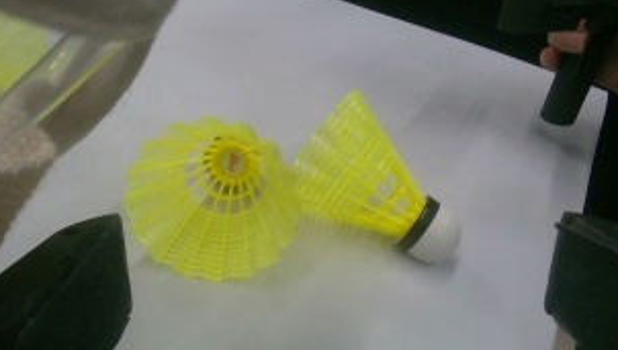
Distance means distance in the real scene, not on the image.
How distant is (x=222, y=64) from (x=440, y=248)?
231mm

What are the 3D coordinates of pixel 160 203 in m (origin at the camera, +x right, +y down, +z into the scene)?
(-0.060, 0.012, 0.177)

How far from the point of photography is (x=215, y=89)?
1.026 ft

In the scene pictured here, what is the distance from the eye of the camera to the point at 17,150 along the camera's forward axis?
0.063 m

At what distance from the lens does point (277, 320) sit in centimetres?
16.5

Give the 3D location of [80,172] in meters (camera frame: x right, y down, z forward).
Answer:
(-0.112, -0.001, 0.213)

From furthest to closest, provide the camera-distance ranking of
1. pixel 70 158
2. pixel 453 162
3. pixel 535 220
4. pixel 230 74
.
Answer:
pixel 230 74 > pixel 453 162 > pixel 535 220 > pixel 70 158

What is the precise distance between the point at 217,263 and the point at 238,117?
12.9 centimetres

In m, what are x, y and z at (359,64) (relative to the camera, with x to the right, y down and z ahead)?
(0.044, -0.097, 0.401)

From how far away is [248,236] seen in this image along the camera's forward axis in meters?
0.186

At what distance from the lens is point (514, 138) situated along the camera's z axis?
0.332 metres

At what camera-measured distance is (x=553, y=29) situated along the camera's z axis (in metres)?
0.235

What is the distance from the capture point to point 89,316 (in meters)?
0.070

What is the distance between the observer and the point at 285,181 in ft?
0.532

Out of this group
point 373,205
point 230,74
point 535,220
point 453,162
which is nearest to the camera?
point 373,205

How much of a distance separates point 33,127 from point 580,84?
1.152 ft

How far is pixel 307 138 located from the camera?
0.921 ft

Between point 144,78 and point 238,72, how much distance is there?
0.231 feet

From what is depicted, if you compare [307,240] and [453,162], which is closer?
[307,240]

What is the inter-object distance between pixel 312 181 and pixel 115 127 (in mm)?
133

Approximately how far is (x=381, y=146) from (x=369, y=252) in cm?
5.0

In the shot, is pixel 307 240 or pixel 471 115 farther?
pixel 471 115

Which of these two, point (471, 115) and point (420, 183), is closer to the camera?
point (420, 183)
